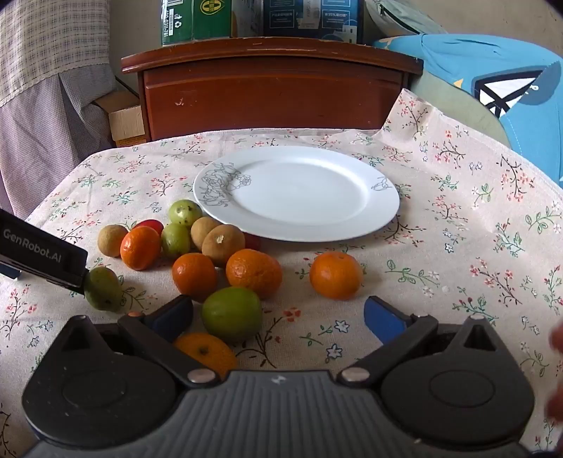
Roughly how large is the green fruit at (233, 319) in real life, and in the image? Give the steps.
True size ≈ 2.9 cm
Endpoints: (225, 288), (239, 342)
Size in pixels = √((239 − 225)² + (342 − 288)²) = 56 px
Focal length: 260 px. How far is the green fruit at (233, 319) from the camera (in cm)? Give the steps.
Depth = focal length × true size ÷ size in pixels = 260 × 2.9 ÷ 56 = 13.5 cm
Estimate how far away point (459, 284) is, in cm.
16.7
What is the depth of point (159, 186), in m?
0.287
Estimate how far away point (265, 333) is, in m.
0.142
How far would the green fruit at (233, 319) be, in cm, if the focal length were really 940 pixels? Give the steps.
Depth = focal length × true size ÷ size in pixels = 940 × 2.9 ÷ 56 = 48.7 cm
